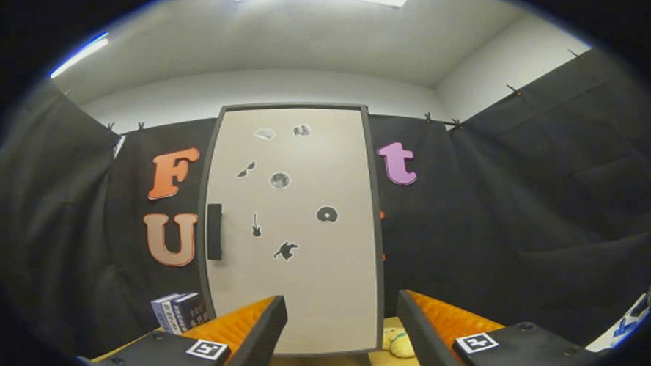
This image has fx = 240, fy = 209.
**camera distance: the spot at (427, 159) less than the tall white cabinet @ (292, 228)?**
no

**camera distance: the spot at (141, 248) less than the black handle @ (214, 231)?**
no

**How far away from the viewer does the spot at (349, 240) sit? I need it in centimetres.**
about 49.5 centimetres

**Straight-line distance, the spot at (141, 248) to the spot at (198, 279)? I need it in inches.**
about 15.9 inches

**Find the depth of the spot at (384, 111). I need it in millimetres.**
about 2138 millimetres

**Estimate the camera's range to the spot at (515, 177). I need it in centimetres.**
about 94.1 centimetres

